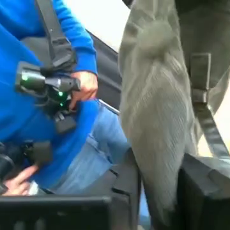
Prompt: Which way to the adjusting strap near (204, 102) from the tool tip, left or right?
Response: My answer: right.

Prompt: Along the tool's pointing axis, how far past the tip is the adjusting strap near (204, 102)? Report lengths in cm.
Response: About 6.6 cm along the axis.

